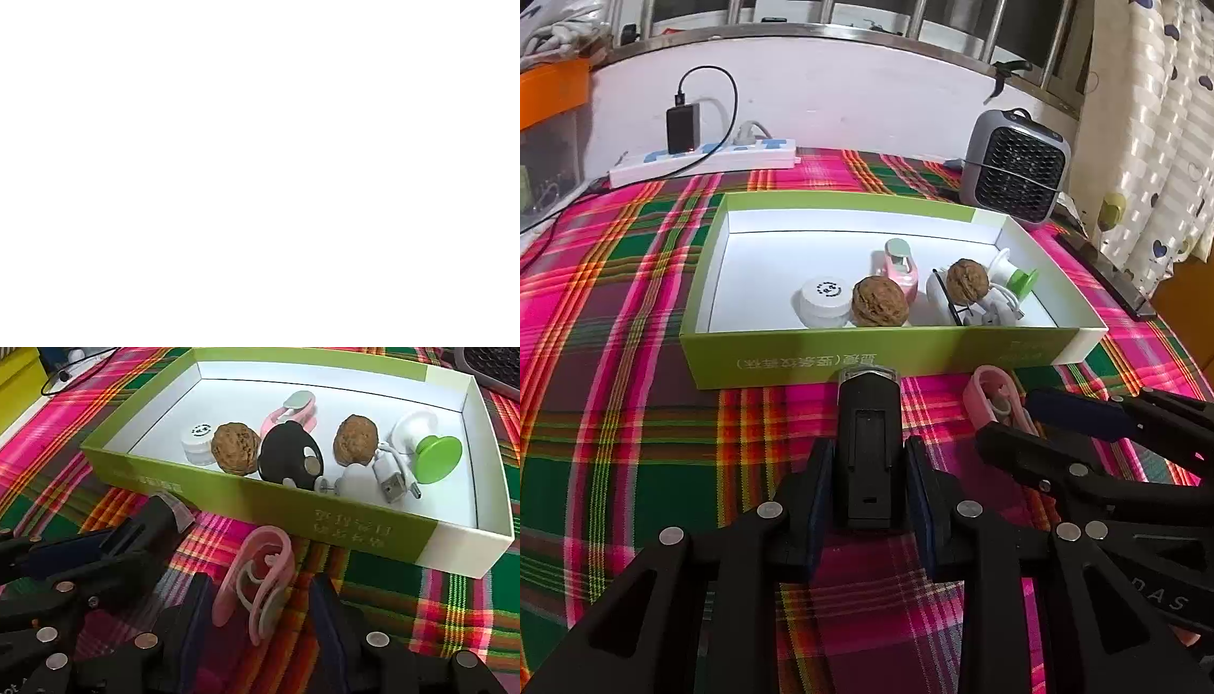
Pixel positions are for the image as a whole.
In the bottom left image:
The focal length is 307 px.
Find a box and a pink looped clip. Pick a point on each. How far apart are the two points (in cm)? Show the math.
Box: at (260, 493), depth ≈ 13.1 cm
Pink looped clip: at (257, 584), depth ≈ 12.4 cm
Difference across the image ≈ 3.7 cm
Depth difference = 13.1 - 12.4 = 0.7 cm
Total distance = √(difference across the image² + depth difference²) = √(3.7² + 0.7²) = 3.8 cm
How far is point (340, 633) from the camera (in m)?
0.080
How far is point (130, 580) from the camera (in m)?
0.120
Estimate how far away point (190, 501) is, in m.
0.161
